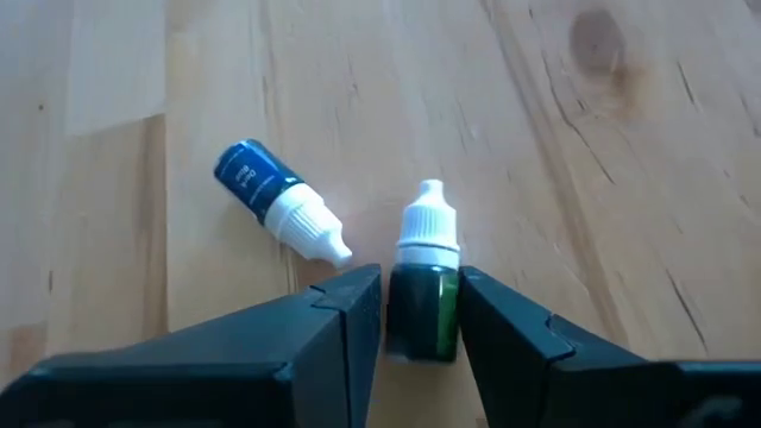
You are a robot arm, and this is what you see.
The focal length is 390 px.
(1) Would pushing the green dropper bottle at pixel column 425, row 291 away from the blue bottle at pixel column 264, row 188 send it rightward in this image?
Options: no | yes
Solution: yes
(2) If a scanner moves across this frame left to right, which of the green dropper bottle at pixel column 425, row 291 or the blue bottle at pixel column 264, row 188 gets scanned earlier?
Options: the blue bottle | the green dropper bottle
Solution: the blue bottle
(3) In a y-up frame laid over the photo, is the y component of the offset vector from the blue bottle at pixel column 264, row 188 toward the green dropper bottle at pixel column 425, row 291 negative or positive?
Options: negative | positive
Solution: negative
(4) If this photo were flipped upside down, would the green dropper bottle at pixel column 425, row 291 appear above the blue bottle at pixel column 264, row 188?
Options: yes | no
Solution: yes
